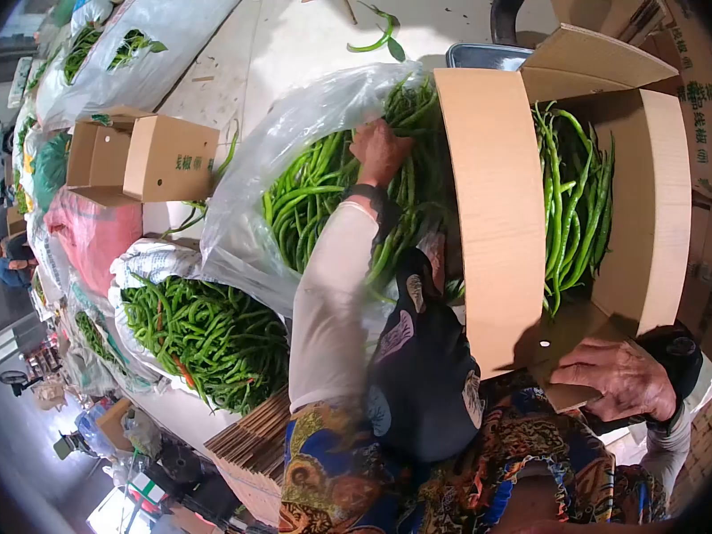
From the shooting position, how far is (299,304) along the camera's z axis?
29.0 cm

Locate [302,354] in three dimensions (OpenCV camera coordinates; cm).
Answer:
(-5.2, 8.5, 25.4)

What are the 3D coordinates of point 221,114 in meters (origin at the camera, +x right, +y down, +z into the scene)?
(-0.371, -0.413, 0.598)

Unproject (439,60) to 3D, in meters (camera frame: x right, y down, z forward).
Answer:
(0.188, -0.454, 0.455)

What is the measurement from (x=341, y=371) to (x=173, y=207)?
0.811 m

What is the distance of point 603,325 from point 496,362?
0.716 ft

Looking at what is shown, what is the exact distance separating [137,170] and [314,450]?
60.9 cm

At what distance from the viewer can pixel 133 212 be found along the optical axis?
0.675m

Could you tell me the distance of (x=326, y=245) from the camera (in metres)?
0.314

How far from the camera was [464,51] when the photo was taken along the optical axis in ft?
1.185

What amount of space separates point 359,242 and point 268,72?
54.3cm

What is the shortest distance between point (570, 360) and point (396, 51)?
64.7 cm

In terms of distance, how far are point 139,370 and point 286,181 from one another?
0.959 metres

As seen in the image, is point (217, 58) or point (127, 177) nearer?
point (127, 177)

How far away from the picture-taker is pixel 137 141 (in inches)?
16.09

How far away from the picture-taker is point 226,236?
0.622 metres

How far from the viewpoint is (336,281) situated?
12.02 inches

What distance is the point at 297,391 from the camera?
0.231 meters

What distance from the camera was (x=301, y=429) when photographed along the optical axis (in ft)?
0.640
